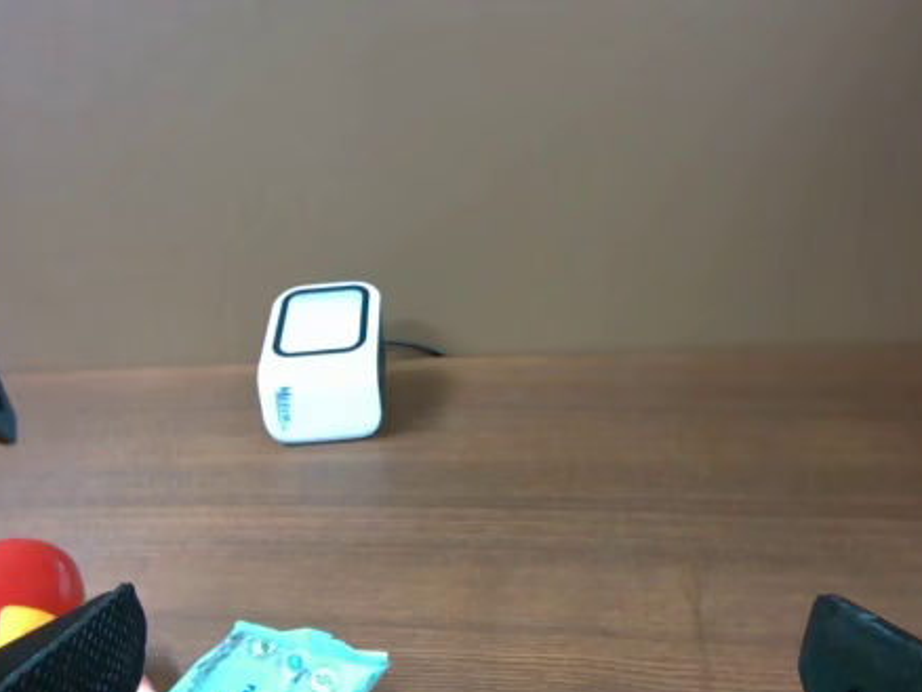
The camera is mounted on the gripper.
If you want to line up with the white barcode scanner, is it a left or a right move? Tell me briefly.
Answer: Left!
